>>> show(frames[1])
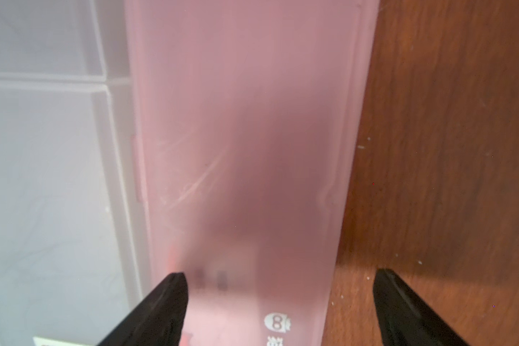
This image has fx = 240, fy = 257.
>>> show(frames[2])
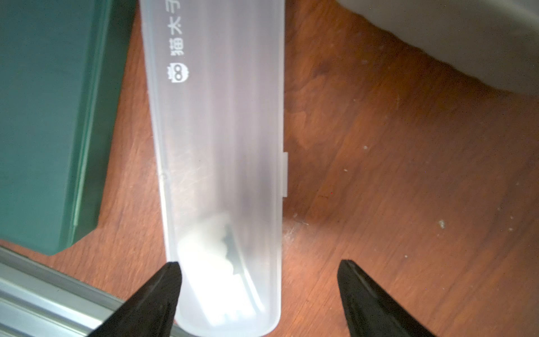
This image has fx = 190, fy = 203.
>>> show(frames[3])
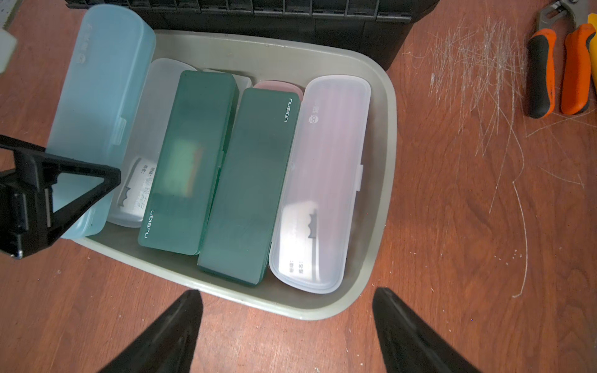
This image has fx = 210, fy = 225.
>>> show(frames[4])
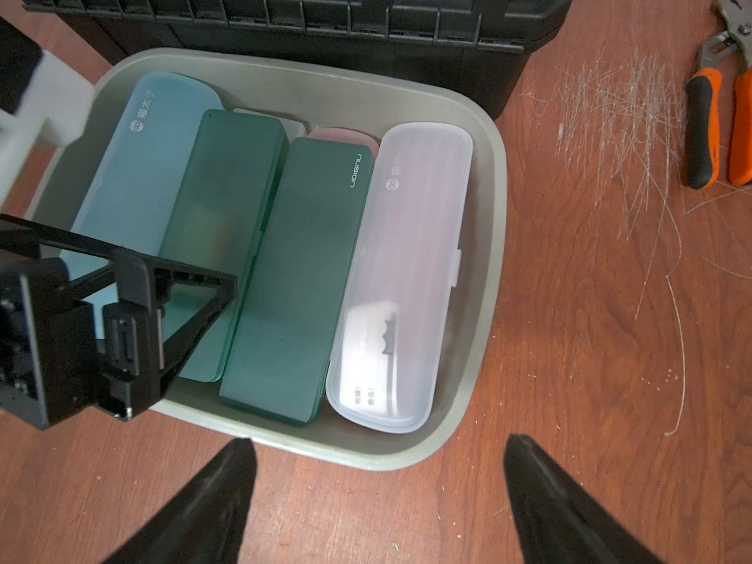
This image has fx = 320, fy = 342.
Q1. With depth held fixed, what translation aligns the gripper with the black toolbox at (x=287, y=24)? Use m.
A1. left by 0.069 m, up by 0.137 m

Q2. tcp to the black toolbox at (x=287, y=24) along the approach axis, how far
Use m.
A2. 0.203 m

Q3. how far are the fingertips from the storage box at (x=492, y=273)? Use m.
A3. 0.144 m

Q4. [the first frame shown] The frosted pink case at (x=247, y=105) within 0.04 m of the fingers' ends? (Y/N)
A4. N

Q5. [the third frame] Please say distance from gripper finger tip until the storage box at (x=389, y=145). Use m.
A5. 0.165 m

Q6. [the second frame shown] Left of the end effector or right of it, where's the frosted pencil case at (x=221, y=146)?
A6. left

